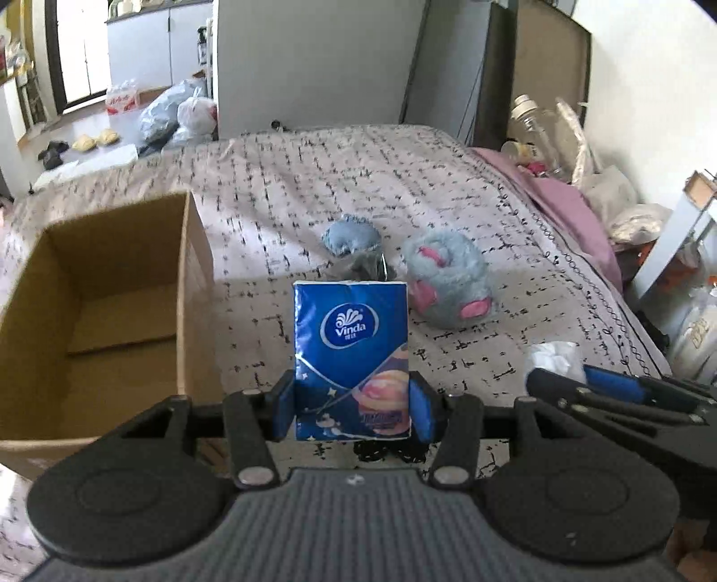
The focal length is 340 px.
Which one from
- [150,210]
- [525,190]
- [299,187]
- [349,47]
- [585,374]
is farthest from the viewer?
[349,47]

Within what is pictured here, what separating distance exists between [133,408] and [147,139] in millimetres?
1587

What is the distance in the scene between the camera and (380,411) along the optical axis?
135 millimetres

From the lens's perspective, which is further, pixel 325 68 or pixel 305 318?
pixel 325 68

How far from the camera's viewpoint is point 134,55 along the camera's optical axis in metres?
1.505

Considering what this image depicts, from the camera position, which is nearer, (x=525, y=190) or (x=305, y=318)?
(x=305, y=318)

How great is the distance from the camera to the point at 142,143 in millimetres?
1306

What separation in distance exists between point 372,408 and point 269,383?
13.2cm

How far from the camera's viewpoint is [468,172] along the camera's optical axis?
0.495m

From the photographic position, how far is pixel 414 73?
1372mm

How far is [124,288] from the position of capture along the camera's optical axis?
0.270 m

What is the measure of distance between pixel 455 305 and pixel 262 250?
0.207 metres

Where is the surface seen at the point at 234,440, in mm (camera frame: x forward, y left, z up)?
(72, 29, -34)

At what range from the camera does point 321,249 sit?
363 millimetres

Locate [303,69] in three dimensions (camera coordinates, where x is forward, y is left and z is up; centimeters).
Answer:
(120.9, 22.4, 101.7)

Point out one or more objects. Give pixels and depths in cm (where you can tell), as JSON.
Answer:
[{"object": "blue Vinda tissue pack", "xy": [352, 354], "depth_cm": 13.8}, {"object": "open cardboard box", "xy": [90, 314], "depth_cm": 25.1}, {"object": "small blue pouch", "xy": [352, 237], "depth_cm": 36.1}, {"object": "white shelf", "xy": [672, 242]}]

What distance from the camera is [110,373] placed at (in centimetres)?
22.1

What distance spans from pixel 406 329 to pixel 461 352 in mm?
169
